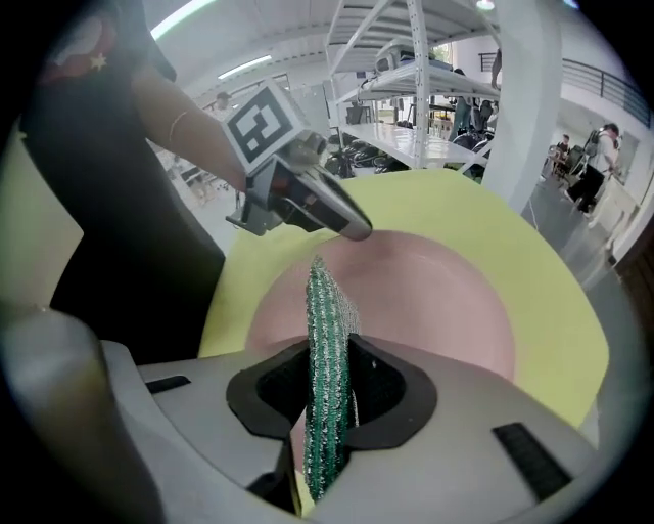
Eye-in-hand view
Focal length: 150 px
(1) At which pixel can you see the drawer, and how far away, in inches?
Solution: I can't see the drawer here.
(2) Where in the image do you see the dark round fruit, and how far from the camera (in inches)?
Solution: The camera can't see the dark round fruit from here.
(3) Taking 6 inches as the threshold, is the green scrubber at 325,307 beyond it from the camera?
Solution: No
